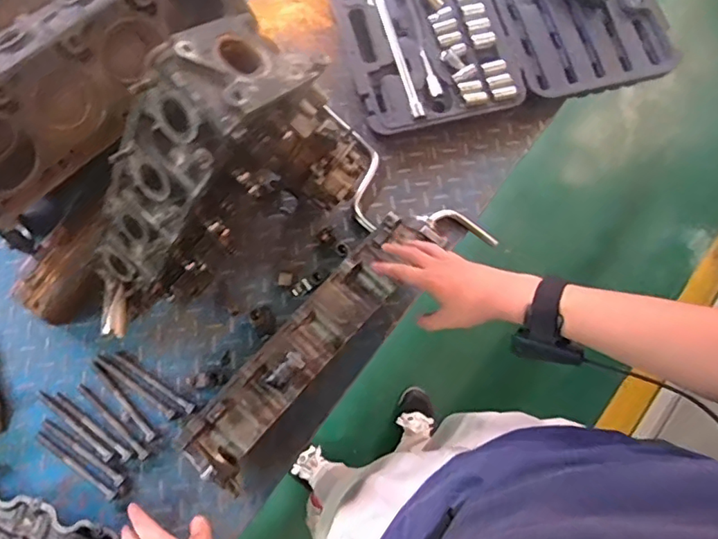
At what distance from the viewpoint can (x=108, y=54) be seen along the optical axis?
0.57m

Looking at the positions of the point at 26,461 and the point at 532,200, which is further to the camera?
the point at 532,200

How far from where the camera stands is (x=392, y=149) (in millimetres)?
925

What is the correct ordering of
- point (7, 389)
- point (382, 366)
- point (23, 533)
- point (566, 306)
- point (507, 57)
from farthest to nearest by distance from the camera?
point (382, 366) → point (507, 57) → point (7, 389) → point (23, 533) → point (566, 306)

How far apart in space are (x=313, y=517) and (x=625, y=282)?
1.50 meters

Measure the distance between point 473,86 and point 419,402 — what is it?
0.90 meters

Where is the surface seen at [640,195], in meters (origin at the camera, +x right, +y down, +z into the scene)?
(0.932, -0.251, 1.879)

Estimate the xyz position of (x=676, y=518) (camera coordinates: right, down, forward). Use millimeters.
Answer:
(163, 129, 298)

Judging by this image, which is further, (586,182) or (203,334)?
(586,182)

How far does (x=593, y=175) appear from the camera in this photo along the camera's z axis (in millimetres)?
1832

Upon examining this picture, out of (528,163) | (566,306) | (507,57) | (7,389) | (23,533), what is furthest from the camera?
(528,163)

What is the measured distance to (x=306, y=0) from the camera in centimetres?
96.8

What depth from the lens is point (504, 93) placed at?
3.054 feet

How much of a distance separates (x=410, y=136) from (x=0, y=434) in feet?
2.59

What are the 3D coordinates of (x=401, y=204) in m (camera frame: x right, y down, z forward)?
(0.069, -0.109, 0.900)

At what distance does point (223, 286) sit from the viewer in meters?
0.81

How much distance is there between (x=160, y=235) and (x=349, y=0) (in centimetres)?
62.4

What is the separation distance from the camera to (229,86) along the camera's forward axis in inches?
17.57

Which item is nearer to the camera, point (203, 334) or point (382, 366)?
point (203, 334)

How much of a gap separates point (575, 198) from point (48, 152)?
165.6 centimetres

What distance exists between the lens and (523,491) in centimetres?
40.8

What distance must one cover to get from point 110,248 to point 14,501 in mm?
372

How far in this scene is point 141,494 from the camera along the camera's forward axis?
719 millimetres
